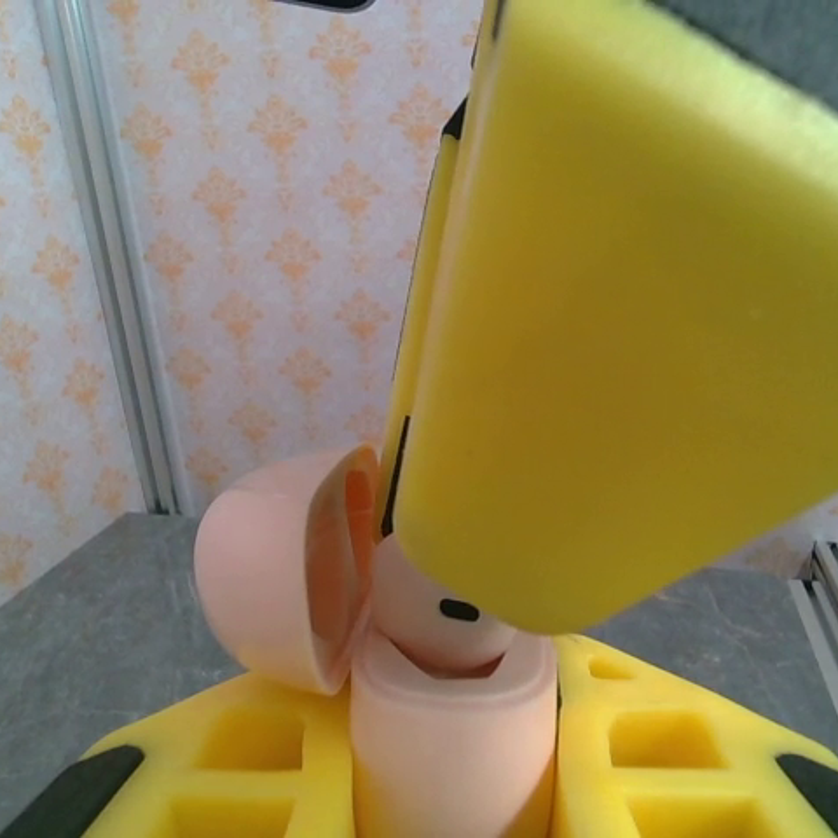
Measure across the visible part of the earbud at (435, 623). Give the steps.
Real span ≈ 1.3 cm
Opposite edges: (374, 578), (489, 664)
Span in the image = √((489 - 374)² + (664 - 578)²) = 144 px
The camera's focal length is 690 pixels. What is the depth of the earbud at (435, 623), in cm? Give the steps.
Depth = focal length · real span / span in the image = 690 · 1.3 / 144 = 6.2 cm
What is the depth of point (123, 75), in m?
0.666
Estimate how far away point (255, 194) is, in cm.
68.1
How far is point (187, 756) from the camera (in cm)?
6.1
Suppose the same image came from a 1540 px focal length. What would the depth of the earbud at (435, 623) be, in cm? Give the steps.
Depth = focal length · real span / span in the image = 1540 · 1.3 / 144 = 13.9 cm
